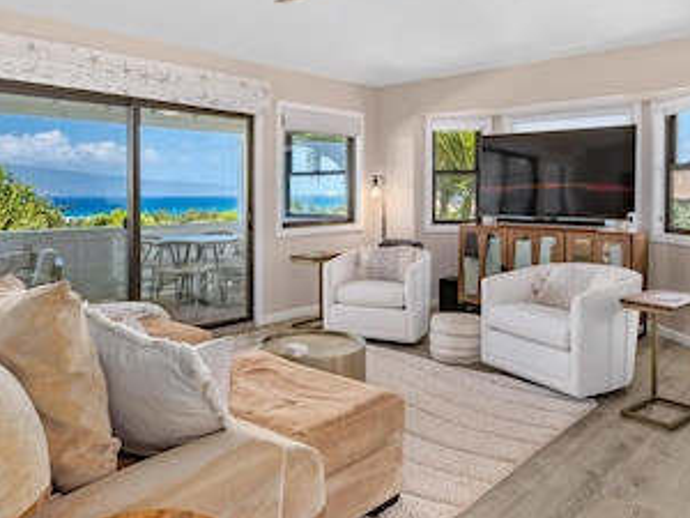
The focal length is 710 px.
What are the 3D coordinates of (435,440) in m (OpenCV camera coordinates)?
(0.46, 0.93, 3.52)

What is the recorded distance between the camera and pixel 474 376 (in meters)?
4.73

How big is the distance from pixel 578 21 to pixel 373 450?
13.9ft

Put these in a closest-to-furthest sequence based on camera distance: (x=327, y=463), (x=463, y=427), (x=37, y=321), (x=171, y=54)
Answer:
(x=37, y=321)
(x=327, y=463)
(x=463, y=427)
(x=171, y=54)

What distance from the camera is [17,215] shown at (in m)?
4.82

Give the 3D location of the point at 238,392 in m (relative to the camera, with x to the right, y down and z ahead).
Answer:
(-0.42, 0.53, 2.70)

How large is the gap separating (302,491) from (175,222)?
14.1 ft

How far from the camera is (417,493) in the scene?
2876 millimetres

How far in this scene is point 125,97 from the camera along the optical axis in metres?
5.39

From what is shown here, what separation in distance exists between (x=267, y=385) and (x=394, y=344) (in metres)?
3.05

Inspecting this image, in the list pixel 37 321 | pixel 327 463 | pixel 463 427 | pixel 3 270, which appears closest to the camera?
pixel 37 321

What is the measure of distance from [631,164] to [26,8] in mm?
4835

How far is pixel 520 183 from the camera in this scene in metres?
6.83

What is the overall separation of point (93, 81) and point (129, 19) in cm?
50

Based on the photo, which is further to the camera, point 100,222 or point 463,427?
point 100,222

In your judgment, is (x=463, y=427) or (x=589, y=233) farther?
(x=589, y=233)

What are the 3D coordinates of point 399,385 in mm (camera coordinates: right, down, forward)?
(342, 828, 4520)

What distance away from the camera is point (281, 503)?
1.81 metres

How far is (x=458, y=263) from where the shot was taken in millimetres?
7124

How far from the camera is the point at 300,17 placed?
5.56 meters

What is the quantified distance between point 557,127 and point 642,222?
1250 mm

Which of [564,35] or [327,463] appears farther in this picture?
[564,35]

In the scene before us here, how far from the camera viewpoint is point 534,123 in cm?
718
